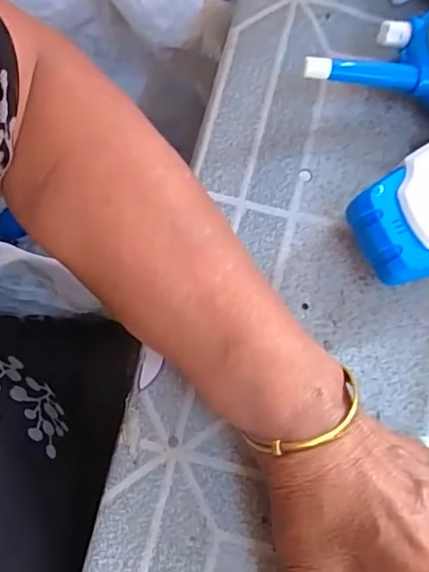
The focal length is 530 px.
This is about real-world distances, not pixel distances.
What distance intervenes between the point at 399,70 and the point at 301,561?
237mm

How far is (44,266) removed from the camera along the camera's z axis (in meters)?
0.368

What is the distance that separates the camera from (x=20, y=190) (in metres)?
0.251

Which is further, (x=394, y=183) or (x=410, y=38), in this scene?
(x=410, y=38)

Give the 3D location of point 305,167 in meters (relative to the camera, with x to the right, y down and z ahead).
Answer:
(0.049, -0.063, 0.297)

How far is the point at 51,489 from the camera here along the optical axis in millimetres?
270

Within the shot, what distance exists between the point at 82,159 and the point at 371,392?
0.175 m

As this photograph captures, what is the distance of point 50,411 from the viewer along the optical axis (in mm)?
303

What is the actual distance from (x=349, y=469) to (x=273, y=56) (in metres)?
0.230

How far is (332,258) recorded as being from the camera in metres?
0.280

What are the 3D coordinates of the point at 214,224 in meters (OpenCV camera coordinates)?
(-0.001, -0.026, 0.240)

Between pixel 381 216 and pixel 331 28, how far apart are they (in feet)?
0.443

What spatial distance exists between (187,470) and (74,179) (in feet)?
0.468

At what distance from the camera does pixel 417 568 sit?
0.172 metres

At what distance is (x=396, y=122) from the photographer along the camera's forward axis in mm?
302

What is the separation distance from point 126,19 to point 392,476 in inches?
15.09

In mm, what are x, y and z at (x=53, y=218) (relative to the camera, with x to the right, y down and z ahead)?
(-76, -31, 250)

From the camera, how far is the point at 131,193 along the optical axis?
23.3 centimetres

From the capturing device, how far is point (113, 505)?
0.781ft
